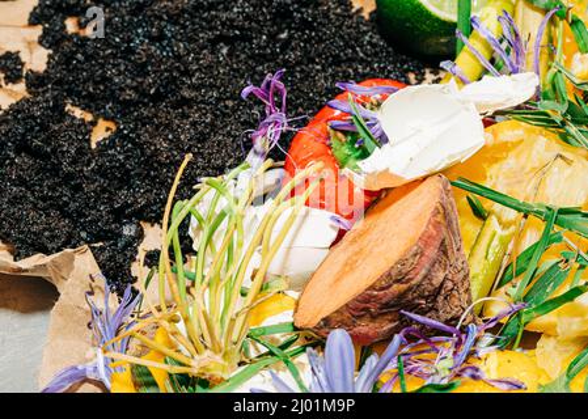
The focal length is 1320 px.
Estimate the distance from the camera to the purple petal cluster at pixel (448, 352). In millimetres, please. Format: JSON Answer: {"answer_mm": 523}
